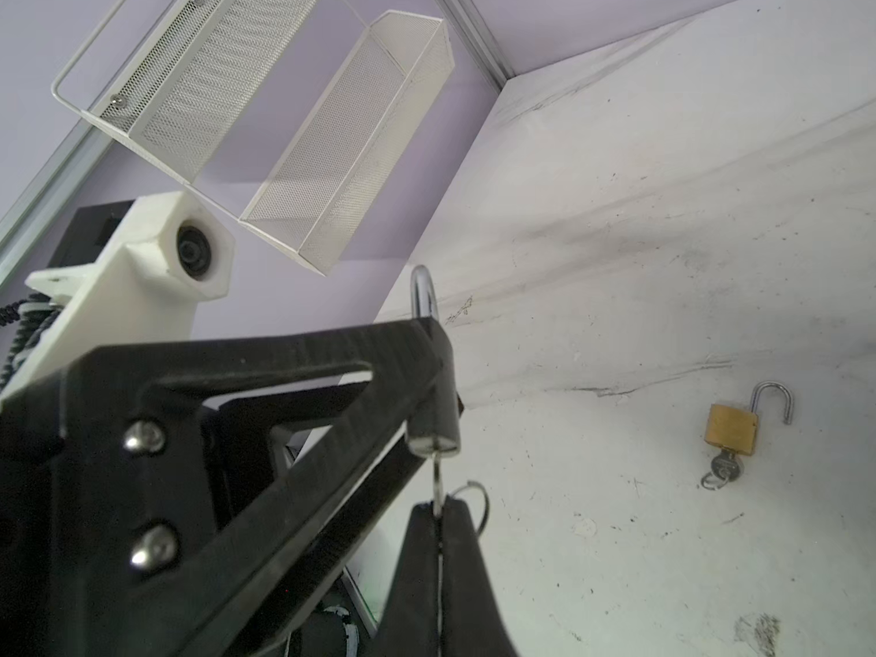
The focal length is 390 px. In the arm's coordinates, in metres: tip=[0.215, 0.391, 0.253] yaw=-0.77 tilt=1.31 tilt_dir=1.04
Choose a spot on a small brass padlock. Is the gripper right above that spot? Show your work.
Small brass padlock: pixel (733, 424)
Where the gripper would land: (431, 521)
Error right in the picture ≈ 0.056 m
Error up in the picture ≈ 0.085 m
Picture right, in the arm's axes = (cos(yaw), sin(yaw)) = (cos(-0.77), sin(-0.77)) = (0.718, -0.696)
Picture up, in the arm's axes = (-sin(yaw), cos(yaw)) = (0.696, 0.718)
Move = error right × picture right + error up × picture up = 0.056 × (0.718, -0.696) + 0.085 × (0.696, 0.718) = (0.099, 0.022) m
New position = tip + move = (0.215, 0.391) + (0.099, 0.022) = (0.314, 0.413) m
Distance to move = √(0.099² + 0.022²) = 0.101 m
Lined up (within 0.02 m)? 0.101 ≥ 0.02, so no
